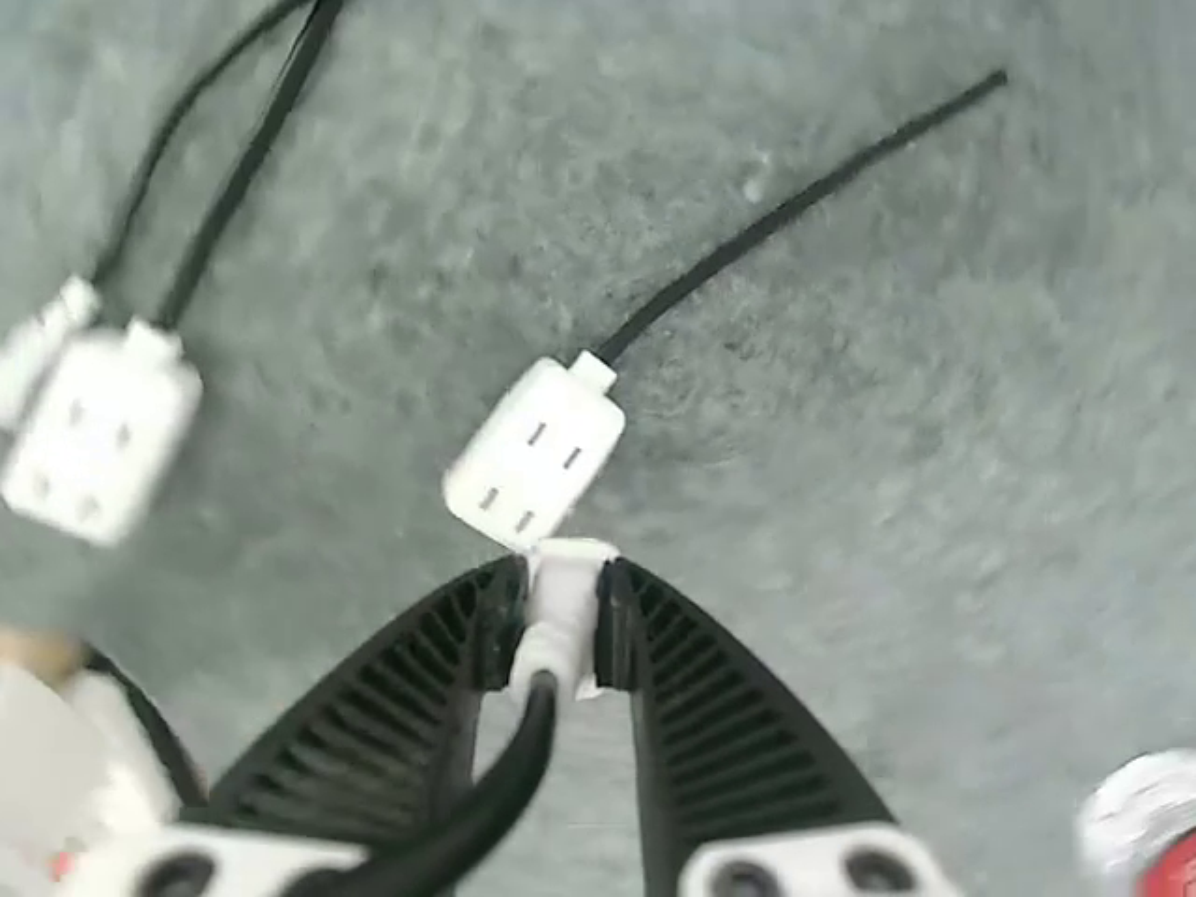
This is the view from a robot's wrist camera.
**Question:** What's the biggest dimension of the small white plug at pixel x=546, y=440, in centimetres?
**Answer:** 5.7cm

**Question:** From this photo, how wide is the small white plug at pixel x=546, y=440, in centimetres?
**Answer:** 3.3cm

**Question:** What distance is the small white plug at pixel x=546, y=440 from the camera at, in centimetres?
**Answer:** 22.6cm

